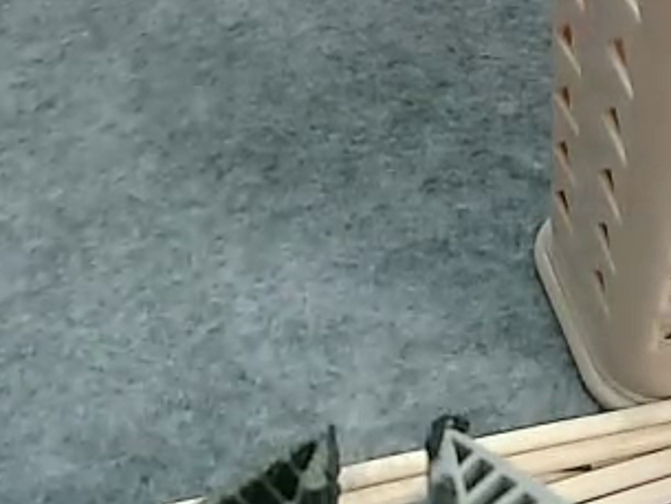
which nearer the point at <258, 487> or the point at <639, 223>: The point at <258, 487>
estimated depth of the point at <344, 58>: 33.6 cm
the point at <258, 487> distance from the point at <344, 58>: 23.0 cm
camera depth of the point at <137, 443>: 24.4 cm
